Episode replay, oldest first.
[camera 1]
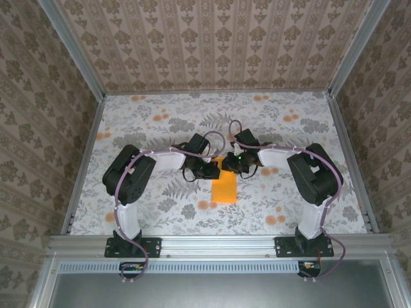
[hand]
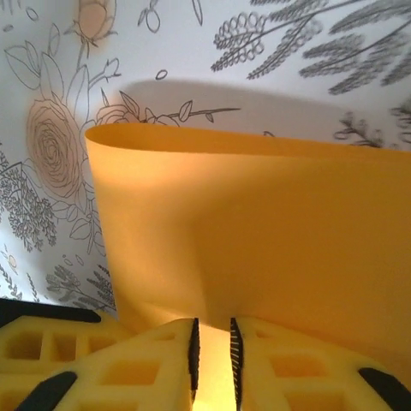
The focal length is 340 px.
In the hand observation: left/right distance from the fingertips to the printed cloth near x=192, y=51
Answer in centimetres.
left: 0.6 centimetres

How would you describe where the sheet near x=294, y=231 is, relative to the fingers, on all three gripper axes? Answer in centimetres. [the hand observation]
right: 1.8 centimetres, up: 3.5 centimetres, back: 0.4 centimetres

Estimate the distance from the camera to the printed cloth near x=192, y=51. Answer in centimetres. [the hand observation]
8.2 centimetres

